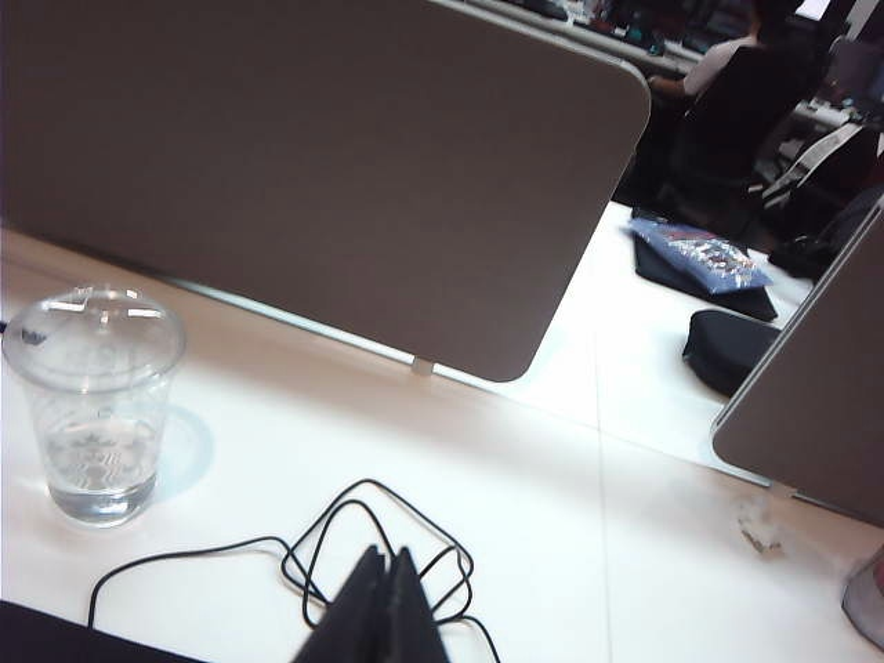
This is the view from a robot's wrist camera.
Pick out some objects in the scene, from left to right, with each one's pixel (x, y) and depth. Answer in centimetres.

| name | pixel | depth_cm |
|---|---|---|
| clear plastic cup | [95, 365] | 35.6 |
| gray desk divider | [428, 180] | 52.2 |
| black office chair | [710, 183] | 285.1 |
| blue plastic package | [713, 261] | 103.7 |
| black pouch | [721, 347] | 77.8 |
| black office chair | [807, 206] | 253.1 |
| gray desk divider | [808, 419] | 60.1 |

